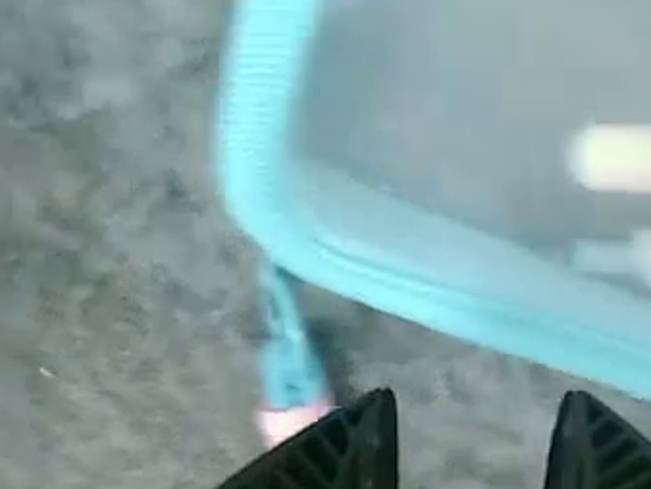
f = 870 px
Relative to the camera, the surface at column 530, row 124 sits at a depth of 15.0 cm.
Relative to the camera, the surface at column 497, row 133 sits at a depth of 15.2 cm.
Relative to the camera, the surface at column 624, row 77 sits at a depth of 14.5 cm.
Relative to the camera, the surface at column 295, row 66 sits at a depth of 15.3 cm.
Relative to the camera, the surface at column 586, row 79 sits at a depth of 14.6 cm.
